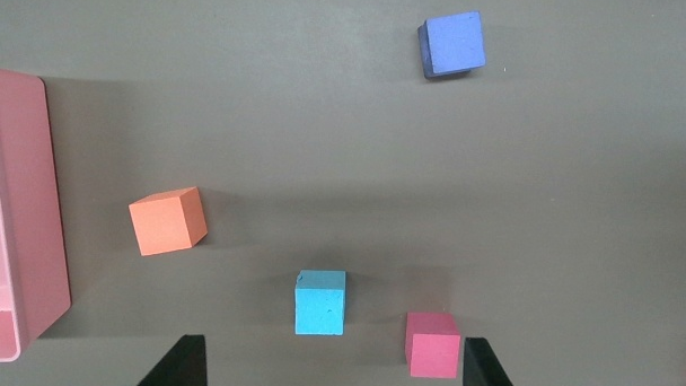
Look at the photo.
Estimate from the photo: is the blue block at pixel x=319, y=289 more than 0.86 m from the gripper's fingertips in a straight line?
no

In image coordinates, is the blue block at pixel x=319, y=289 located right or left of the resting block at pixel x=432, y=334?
left

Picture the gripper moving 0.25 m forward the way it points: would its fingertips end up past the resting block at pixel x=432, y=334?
no

